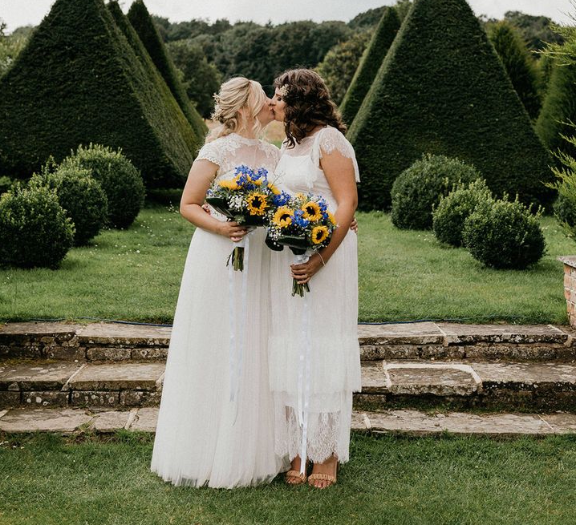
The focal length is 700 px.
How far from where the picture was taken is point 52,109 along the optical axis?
12.8 m

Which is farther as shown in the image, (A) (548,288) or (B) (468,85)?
(B) (468,85)

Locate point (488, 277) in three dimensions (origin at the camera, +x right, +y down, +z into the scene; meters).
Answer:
(2.15, 0.16, 7.53)

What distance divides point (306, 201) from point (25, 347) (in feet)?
9.88

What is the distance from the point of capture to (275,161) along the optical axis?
3.69 metres

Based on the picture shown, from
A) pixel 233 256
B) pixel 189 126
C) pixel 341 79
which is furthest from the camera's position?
pixel 341 79

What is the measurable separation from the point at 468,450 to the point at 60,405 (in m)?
2.59

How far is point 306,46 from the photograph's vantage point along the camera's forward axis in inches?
1803

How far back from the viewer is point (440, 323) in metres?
5.75

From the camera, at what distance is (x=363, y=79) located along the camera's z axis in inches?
656

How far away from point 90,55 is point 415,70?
6019mm

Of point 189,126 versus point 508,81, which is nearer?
point 508,81

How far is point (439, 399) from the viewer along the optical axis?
181 inches

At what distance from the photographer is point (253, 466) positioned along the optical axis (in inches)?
139

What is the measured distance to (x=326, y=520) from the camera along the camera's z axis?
3.19 meters

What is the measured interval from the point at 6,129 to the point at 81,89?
4.99 ft

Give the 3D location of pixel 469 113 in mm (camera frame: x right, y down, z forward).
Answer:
(3343, -2745, 12905)

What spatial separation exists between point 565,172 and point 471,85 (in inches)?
266

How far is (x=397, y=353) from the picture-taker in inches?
207

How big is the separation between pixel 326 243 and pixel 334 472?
121 centimetres

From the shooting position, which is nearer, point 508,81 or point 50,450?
point 50,450

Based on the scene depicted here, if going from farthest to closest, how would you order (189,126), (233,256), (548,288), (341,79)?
(341,79) → (189,126) → (548,288) → (233,256)

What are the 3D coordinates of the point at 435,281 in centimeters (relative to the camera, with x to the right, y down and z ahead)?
(155, 20, 741)
